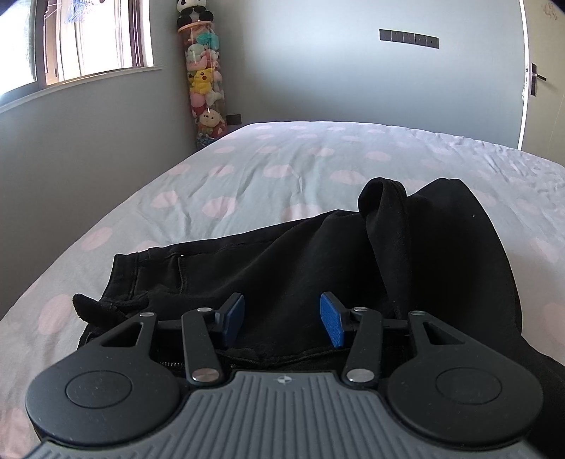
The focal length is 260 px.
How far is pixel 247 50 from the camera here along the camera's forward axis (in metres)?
1.585

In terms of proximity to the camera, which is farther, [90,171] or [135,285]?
[90,171]

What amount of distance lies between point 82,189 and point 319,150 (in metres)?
1.163

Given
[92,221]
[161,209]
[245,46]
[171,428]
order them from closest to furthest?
[171,428], [161,209], [92,221], [245,46]

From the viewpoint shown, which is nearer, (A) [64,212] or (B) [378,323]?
(B) [378,323]

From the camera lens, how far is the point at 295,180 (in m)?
0.505

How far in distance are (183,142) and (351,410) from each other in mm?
2001

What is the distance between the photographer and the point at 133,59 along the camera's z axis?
123.8 cm

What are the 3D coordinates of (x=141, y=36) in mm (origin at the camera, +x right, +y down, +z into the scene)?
(-964, -1339, 1178)

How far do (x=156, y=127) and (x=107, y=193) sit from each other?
0.563 meters

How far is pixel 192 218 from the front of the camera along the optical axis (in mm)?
418

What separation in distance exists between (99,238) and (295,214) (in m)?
0.352

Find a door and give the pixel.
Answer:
(544, 81)

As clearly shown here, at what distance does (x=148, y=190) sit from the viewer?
0.547m

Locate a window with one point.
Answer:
[88,39]

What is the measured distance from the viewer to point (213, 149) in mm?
779

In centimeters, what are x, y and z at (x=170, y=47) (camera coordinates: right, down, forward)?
(-81.2, -133.3, 137.6)

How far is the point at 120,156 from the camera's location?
1226mm

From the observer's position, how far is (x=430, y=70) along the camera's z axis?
4.409 ft
